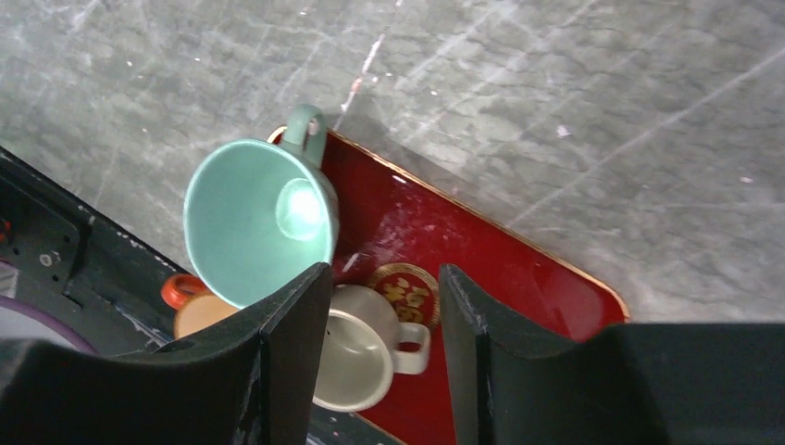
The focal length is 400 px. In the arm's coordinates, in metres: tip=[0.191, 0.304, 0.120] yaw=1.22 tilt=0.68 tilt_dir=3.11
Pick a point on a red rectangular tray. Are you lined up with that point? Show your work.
Red rectangular tray: pixel (518, 269)
Where the gripper would land, going straight down: (434, 212)
Error right in the image ≈ 0.053 m
Error up in the image ≈ -0.033 m
Image right, in the arm's axes = (cos(yaw), sin(yaw)) = (cos(1.22), sin(1.22)) = (0.344, 0.939)
Image up, in the arm's axes = (-sin(yaw), cos(yaw)) = (-0.939, 0.344)
Move = error right · image right + error up · image up = 0.053 · (0.344, 0.939) + (-0.033) · (-0.939, 0.344) = (0.049, 0.038) m
Goal = tip + move = (0.191, 0.304) + (0.049, 0.038) = (0.240, 0.342) m
Distance to move = √(0.049² + 0.038²) = 0.062 m
Lined up (within 0.02 m)? 0.062 ≥ 0.02, so no
